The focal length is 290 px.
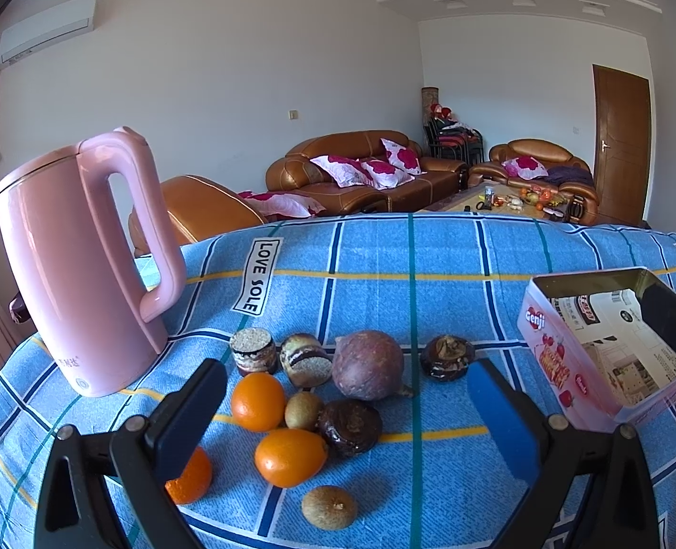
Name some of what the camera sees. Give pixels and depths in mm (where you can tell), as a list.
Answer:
- purple passion fruit (368, 365): 162 mm
- tall pink kettle (76, 262)

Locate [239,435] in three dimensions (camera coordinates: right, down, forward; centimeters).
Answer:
(-6.6, 10.6, 16.4)

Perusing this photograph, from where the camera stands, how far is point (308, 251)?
304mm

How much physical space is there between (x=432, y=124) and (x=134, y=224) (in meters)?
3.65

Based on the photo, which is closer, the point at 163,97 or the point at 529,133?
the point at 163,97

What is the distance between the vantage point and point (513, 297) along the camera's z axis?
24.8 centimetres

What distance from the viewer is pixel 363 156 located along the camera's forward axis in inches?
104.36

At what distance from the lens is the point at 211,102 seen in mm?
1829

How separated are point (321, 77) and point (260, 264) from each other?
2.93 meters

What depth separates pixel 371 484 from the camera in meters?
0.13

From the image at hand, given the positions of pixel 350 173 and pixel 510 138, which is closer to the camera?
pixel 350 173

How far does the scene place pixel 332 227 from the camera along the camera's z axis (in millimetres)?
320

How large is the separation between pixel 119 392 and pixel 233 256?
7.67 inches

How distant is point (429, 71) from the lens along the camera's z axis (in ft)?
11.48

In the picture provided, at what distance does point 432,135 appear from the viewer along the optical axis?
3.48 meters

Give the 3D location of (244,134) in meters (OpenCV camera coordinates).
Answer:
(-0.779, -1.158, 2.130)

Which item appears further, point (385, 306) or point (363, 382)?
point (385, 306)

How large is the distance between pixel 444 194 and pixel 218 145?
2.15 m
